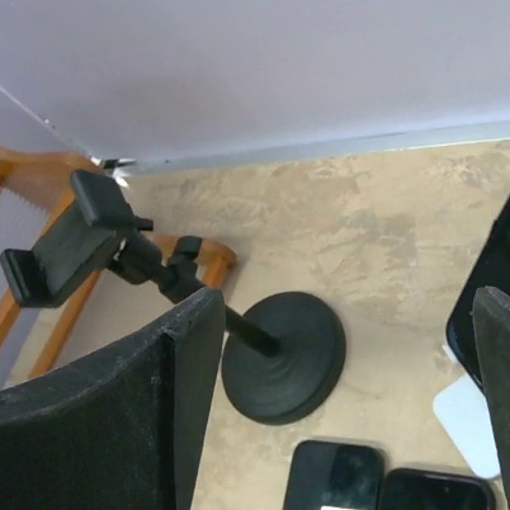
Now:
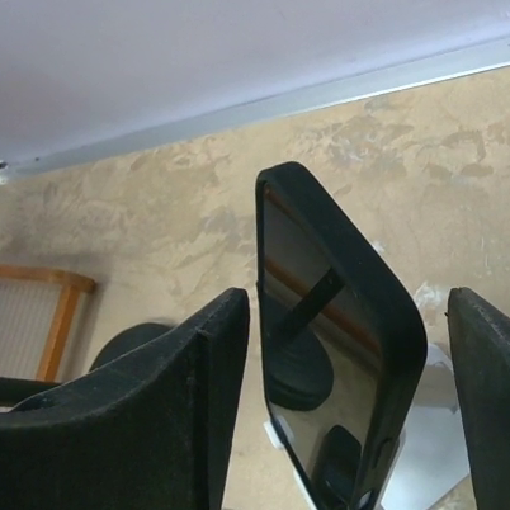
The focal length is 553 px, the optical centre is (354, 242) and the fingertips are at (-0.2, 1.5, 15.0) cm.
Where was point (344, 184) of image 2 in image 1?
[476, 200]
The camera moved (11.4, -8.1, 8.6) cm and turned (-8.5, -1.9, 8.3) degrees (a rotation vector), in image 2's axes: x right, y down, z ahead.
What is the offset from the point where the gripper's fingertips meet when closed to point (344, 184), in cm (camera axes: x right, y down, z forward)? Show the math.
Match in image 1: (476, 200)
Lens distortion: small
Corrected for the turn = (476, 200) rotated by (8.5, 1.9, -8.3) degrees = (485, 96)
Parallax in x = 485 - 344 = 141 px
Pixels from centre = 485 - 354 = 131 px
Depth = (focal length * move right - pixels from centre * move ahead) / parallax = (553 * 11.4 - 131 * 8.6) / 141 = (6304.2 - 1126.6) / 141 = 5177.6 / 141 = 36.7 cm
Right of the camera = (x - centre x) * depth / focal length = (344 - 354) * 36.7 / 553 = -0.7 cm
Down from the camera = (y - centre y) * depth / focal length = (184 - 242) * 36.7 / 553 = -3.8 cm
Offset = (right, down, depth) - fingertips = (-0.7, -3.8, 36.7) - (-0.2, 1.5, 15.0) = (-0.5, -5.3, 21.7) cm
Between the fingers? no
